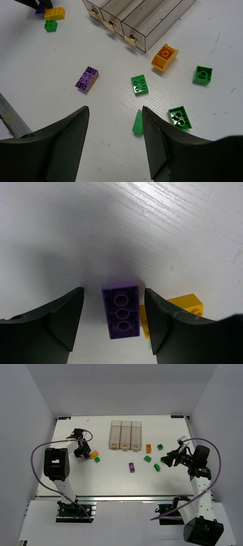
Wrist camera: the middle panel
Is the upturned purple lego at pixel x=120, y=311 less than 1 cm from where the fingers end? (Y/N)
N
